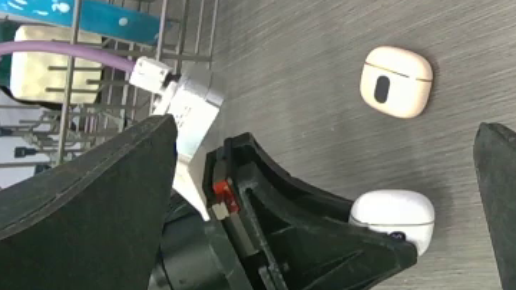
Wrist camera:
Question: Which direction and how far sideways to align the fingertips with the white earbud? Reply in plain English.
Answer: The left/right displacement of the white earbud relative to the tool tip is 4.2 centimetres right.

